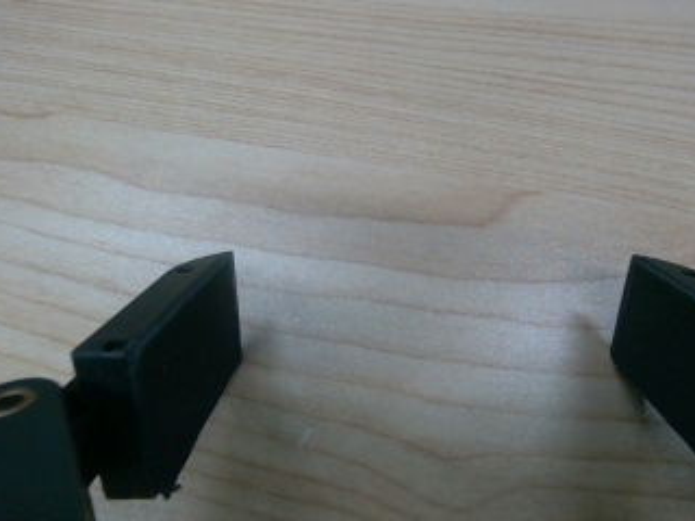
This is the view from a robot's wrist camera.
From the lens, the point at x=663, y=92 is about 141 mm away.
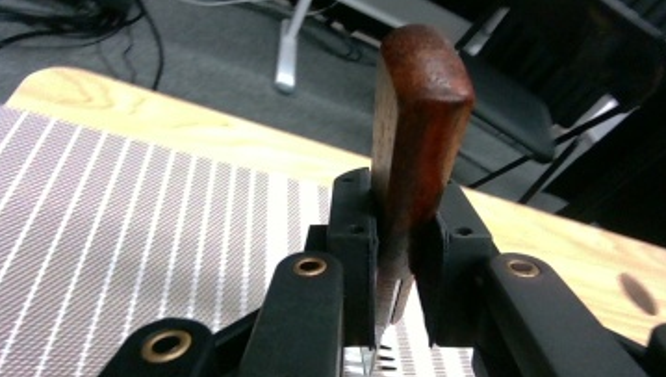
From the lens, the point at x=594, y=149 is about 1319 mm away.
